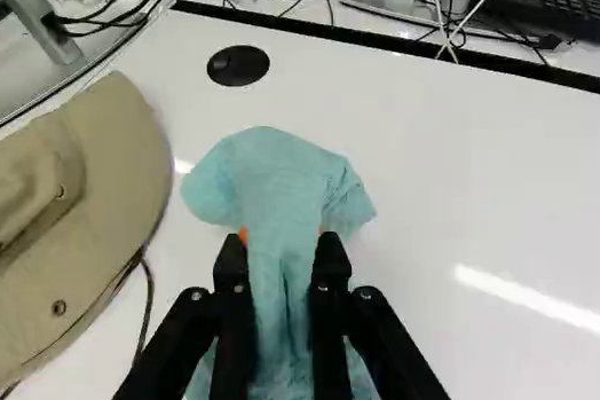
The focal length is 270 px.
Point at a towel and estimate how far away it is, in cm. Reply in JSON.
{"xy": [266, 181], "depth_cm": 15.1}
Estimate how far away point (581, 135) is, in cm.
29.0
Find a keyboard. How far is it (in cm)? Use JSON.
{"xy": [571, 12], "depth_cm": 34.8}
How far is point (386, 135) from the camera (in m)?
0.303
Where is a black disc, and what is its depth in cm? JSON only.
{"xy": [241, 64], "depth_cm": 37.3}
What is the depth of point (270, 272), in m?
0.124
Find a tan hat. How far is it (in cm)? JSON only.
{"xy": [40, 221], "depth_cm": 22.5}
